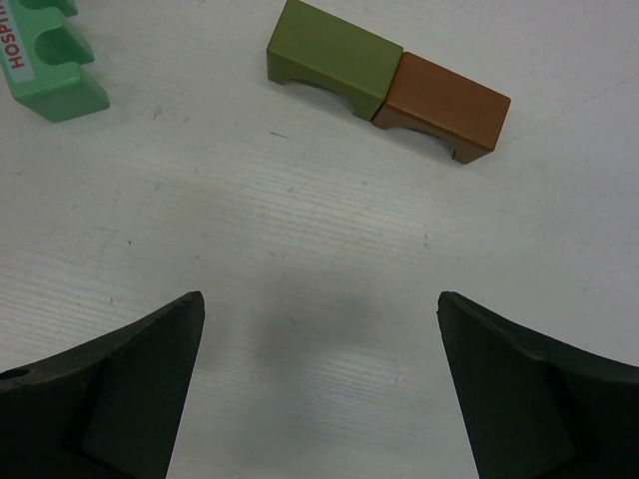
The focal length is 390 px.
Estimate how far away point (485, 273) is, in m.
0.216
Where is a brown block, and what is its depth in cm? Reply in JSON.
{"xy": [431, 100], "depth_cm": 18.5}
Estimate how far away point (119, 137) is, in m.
0.194
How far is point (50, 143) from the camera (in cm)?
18.9
